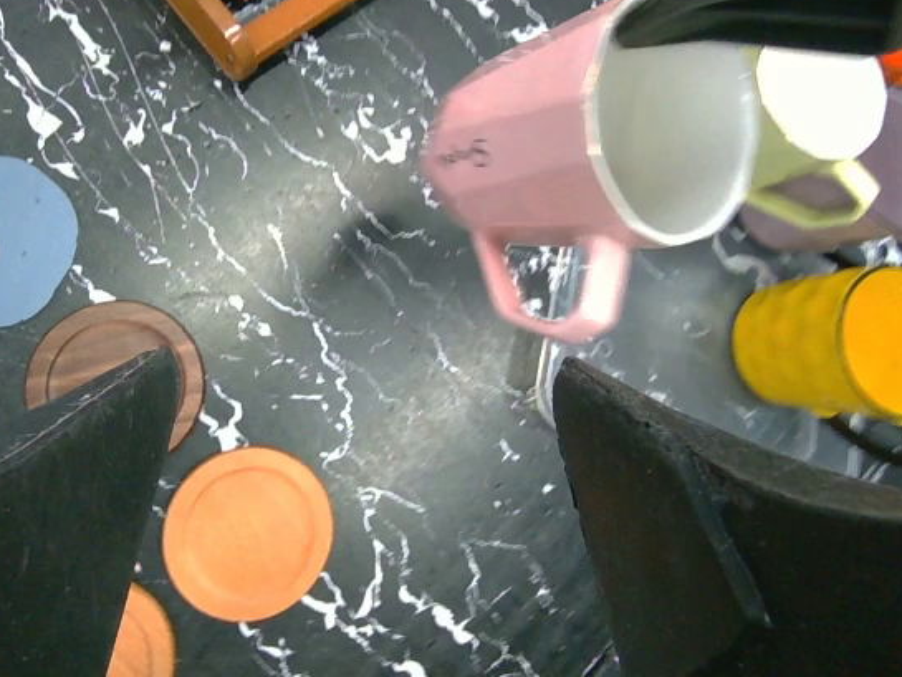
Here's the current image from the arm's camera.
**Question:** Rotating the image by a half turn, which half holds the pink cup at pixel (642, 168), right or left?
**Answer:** left

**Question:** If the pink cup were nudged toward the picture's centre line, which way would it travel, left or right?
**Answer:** left

